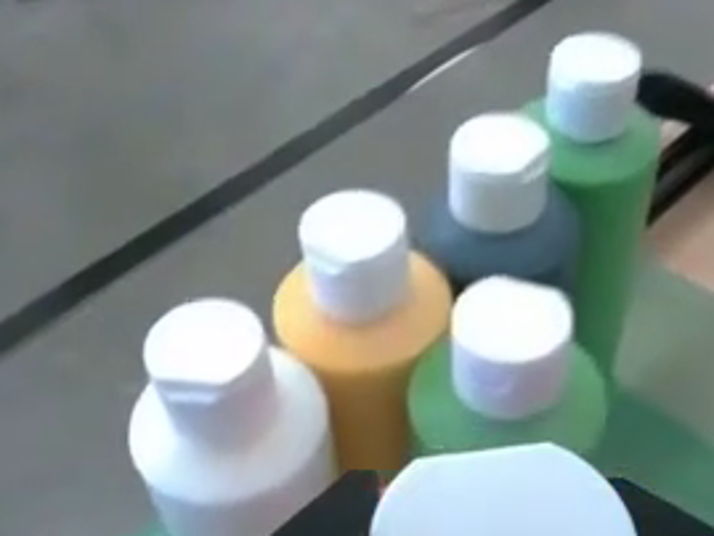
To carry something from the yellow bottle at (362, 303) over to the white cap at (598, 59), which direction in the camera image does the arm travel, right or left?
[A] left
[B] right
B

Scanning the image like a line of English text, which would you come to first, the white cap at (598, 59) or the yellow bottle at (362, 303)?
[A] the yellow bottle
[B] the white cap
A

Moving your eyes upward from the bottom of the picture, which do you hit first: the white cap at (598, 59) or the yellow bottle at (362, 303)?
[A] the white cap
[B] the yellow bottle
B

